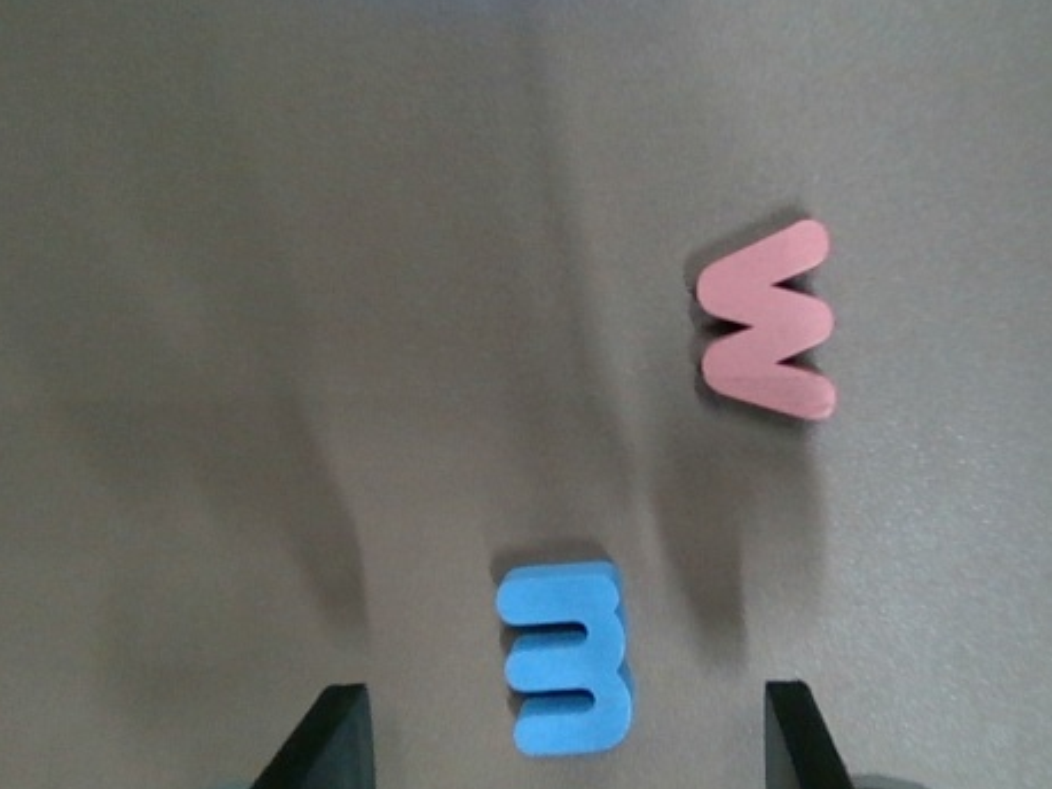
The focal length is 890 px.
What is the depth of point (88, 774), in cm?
19.0
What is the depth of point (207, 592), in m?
0.183
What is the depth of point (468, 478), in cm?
17.7
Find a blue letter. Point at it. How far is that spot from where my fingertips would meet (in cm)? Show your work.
Where the fingertips would meet: at (567, 712), depth ≈ 16.4 cm
Blue letter: at (569, 657), depth ≈ 17.4 cm
Forward = object depth - fingertip depth = 17.4 - 16.4 = 1.0 cm
Right of the fingertips ≈ 0.0 cm
Down from the fingertips ≈ -0.7 cm
Total distance = sqrt(forward^2 + right^2 + down^2) = sqrt(1.0^2 + 0.0^2 + (-0.7)^2) = 1.2 cm
